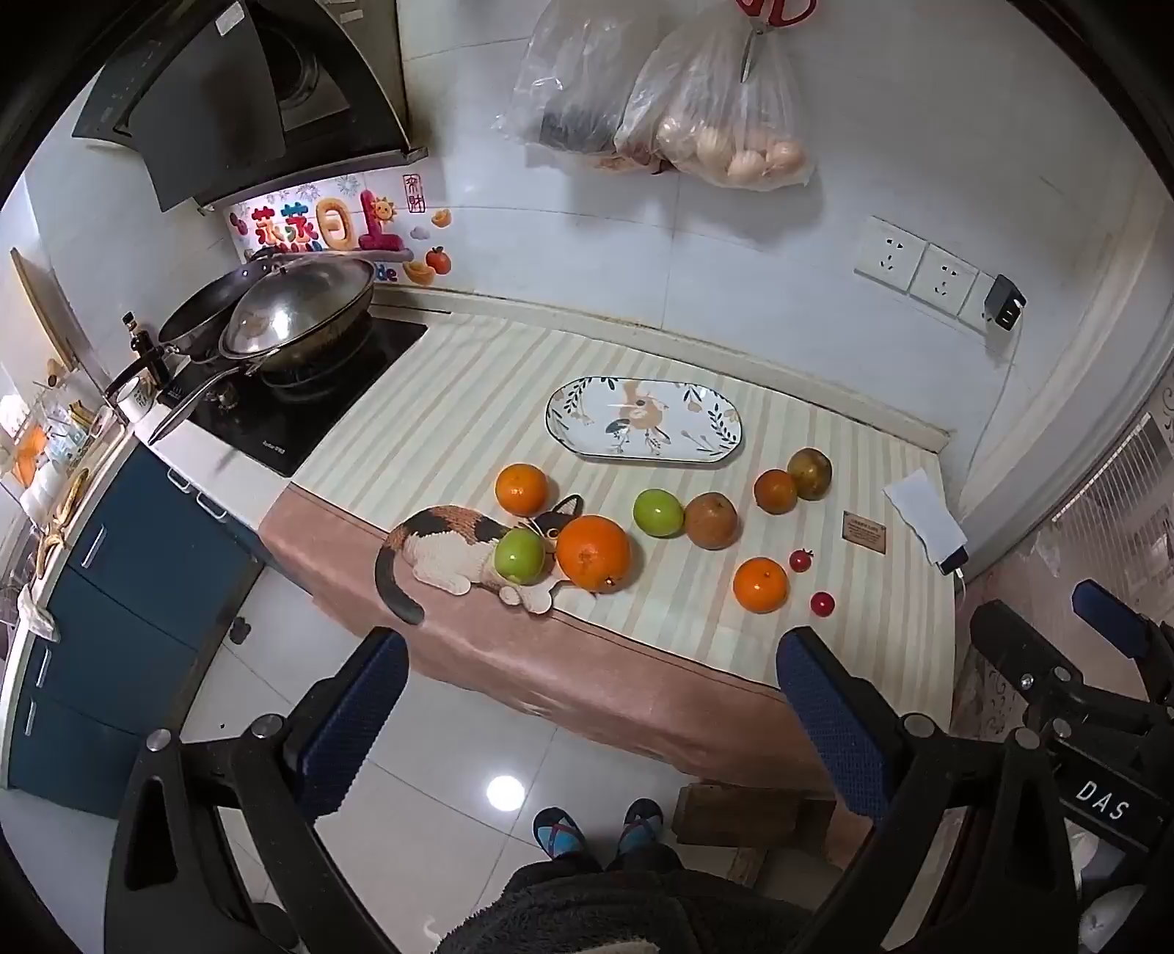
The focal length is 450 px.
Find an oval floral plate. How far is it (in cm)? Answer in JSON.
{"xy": [679, 422], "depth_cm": 63.6}
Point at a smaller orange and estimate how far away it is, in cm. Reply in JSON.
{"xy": [760, 581], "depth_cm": 45.5}
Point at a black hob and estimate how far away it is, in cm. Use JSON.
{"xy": [250, 419], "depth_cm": 66.0}
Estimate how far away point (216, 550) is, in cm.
109.7
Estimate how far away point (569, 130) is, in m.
0.39
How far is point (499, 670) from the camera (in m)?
0.45
